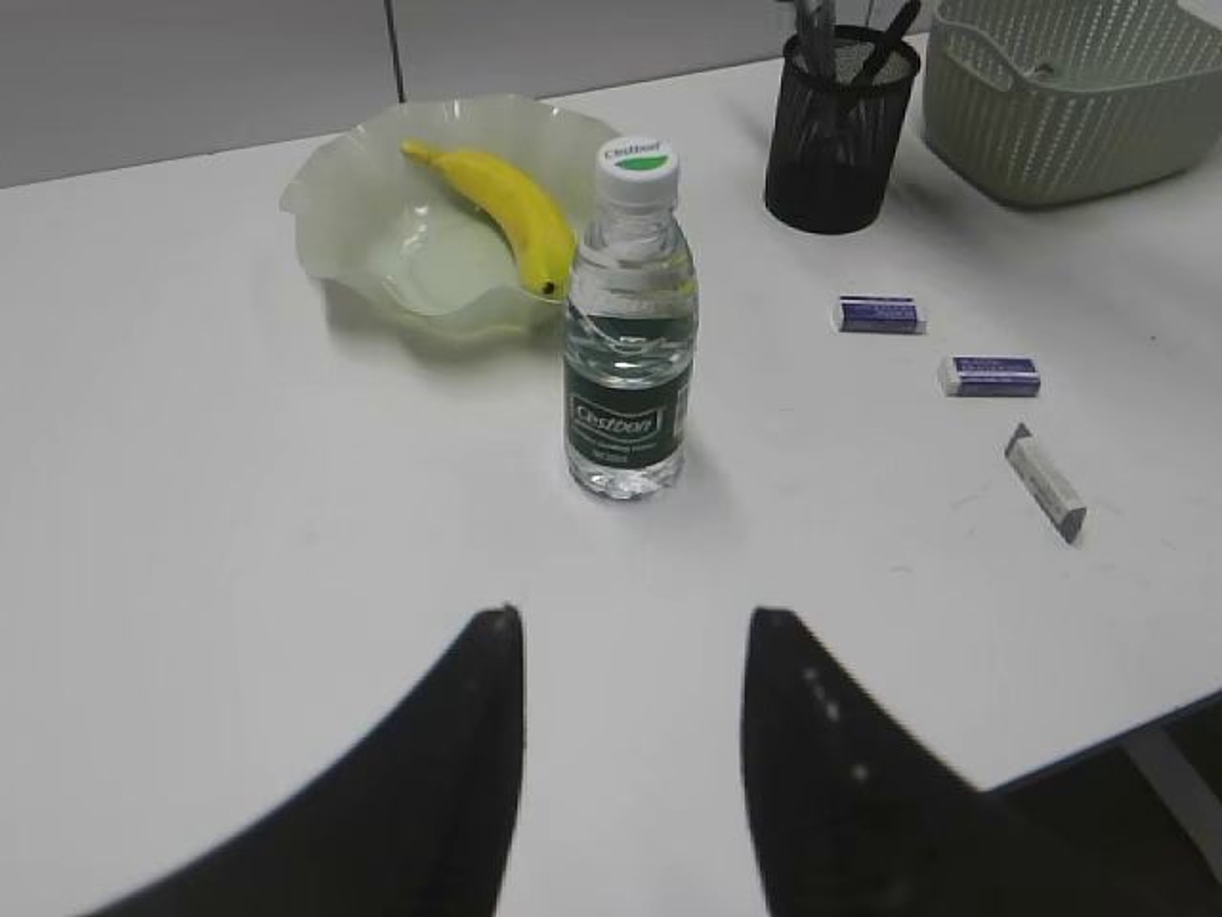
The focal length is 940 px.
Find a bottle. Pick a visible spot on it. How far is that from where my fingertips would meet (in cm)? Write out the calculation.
Where the fingertips would meet: pixel (633, 699), depth ≈ 12.0 cm
Bottle: pixel (631, 323), depth ≈ 37.4 cm
Forward = object depth - fingertip depth = 37.4 - 12.0 = 25.4 cm
Right of the fingertips ≈ 0.5 cm
Down from the fingertips ≈ -7.4 cm
Total distance = √(forward² + right² + down²) = √(25.4² + 0.5² + (-7.4)²) = 26.5 cm
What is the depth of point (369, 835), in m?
0.070
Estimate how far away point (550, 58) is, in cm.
69.8
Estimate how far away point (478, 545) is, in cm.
43.2
